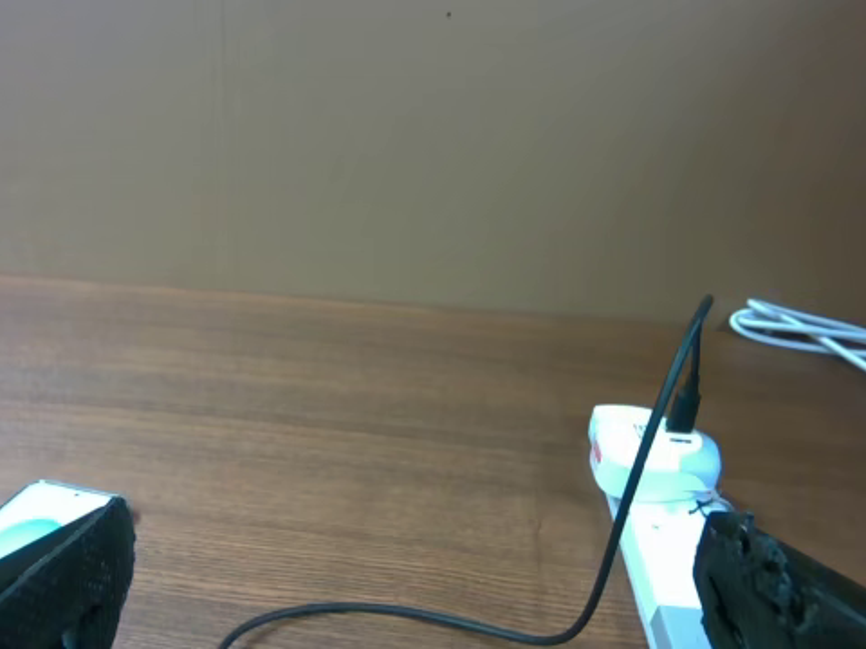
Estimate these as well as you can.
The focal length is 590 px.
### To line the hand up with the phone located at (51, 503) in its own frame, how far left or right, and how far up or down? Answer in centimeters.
Left: 21.3 centimeters, down: 16.4 centimeters

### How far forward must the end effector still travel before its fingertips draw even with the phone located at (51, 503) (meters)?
About 0.189 meters

